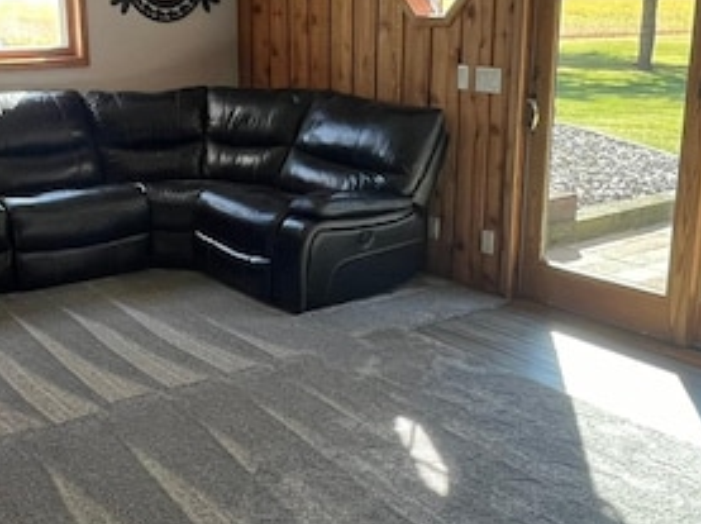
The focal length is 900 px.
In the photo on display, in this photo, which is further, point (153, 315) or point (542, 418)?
point (153, 315)

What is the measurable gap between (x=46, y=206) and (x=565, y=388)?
2.84 metres

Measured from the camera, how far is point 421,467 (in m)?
2.99

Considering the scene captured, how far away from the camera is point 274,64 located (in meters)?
6.24

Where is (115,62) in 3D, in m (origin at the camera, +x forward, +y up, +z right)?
(5.98, 1.36, -1.61)

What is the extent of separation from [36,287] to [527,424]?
280 centimetres

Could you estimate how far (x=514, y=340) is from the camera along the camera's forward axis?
418cm

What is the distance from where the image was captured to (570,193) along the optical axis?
4642 mm

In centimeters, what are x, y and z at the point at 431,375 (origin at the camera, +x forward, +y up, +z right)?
(374, -47, 32)

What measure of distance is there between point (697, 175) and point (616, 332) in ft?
2.65

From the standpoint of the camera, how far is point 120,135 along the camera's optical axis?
18.1 ft

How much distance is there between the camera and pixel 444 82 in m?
5.01

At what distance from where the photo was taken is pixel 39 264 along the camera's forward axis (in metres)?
4.73

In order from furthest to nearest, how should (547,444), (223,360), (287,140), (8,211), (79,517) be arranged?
(287,140) → (8,211) → (223,360) → (547,444) → (79,517)

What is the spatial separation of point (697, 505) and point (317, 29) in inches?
155

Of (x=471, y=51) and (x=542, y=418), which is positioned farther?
(x=471, y=51)

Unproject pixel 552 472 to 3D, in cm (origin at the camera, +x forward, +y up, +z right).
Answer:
(298, -68, 65)

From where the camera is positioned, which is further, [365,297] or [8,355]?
[365,297]

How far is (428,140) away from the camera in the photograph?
4.83 m

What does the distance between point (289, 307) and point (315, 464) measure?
1.58 metres

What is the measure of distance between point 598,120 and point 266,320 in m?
1.85

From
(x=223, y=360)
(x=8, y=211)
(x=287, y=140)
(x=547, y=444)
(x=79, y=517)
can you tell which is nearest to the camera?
(x=79, y=517)

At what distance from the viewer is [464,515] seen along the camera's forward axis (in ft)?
8.91
